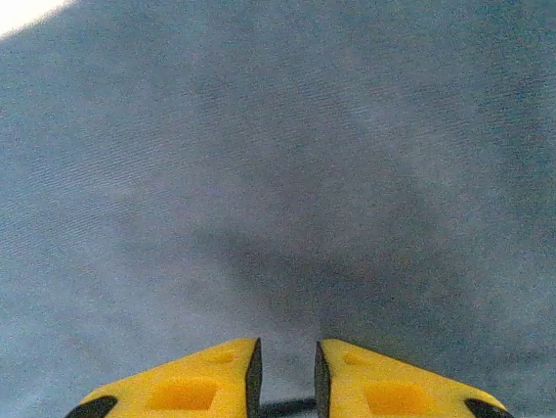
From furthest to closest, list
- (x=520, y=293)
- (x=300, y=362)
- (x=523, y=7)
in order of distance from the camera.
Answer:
1. (x=300, y=362)
2. (x=520, y=293)
3. (x=523, y=7)

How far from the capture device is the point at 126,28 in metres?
0.08

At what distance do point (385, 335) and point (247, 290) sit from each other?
0.04 meters

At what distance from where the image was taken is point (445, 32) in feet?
0.24

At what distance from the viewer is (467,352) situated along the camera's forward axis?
97mm

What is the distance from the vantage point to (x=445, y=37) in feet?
0.24

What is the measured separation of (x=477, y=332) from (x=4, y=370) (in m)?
0.16

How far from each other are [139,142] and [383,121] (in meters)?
0.06

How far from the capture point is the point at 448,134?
7.9 centimetres

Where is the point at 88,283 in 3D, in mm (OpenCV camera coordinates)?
(-56, 22, 113)

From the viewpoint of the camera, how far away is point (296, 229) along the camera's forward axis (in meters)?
0.09

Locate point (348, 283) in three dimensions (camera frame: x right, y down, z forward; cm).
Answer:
(1.8, 1.9, 9.6)

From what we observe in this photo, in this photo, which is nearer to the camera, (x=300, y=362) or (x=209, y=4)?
(x=209, y=4)

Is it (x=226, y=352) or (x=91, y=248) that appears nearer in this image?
(x=226, y=352)

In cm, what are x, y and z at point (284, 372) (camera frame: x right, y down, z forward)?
(0.2, 4.8, 11.2)

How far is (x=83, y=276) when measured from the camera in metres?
0.11

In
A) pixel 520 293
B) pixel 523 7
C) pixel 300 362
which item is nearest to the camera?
pixel 523 7

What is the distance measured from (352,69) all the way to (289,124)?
0.056 feet

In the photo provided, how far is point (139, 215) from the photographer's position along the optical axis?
0.10 metres

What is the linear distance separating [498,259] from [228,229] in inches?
2.54

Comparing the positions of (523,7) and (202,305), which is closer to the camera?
(523,7)

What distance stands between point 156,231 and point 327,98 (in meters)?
0.06

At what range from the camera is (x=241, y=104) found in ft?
0.28
